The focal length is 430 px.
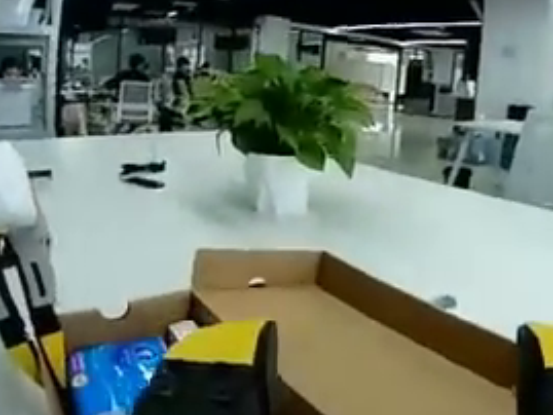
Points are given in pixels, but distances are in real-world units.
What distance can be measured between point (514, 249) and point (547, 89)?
16.499 ft

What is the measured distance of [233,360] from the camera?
97 mm

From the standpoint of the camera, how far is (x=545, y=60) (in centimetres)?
441.3

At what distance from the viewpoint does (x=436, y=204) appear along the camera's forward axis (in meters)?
1.01

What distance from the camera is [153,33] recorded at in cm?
539.9

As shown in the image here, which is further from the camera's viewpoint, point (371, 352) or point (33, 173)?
point (33, 173)

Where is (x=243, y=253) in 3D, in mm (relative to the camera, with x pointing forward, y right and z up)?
(434, -34, -46)

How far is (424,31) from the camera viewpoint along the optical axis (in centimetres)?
470.4

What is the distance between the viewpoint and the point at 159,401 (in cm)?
8.3

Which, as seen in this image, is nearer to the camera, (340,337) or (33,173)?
(340,337)

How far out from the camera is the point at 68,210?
33.55 inches

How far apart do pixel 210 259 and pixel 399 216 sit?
1.975ft

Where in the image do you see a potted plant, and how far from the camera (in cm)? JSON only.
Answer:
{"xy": [284, 124], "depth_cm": 81.9}

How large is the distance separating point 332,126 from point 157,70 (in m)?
5.26

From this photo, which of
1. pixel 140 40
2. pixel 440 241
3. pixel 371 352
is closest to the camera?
pixel 371 352

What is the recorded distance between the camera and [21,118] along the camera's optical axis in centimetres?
220.9

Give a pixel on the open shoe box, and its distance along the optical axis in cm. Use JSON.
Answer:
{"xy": [399, 391], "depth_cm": 28.1}

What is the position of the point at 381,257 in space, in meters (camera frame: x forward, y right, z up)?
(0.709, 0.172, -0.086)

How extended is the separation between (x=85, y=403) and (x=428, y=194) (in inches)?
39.89
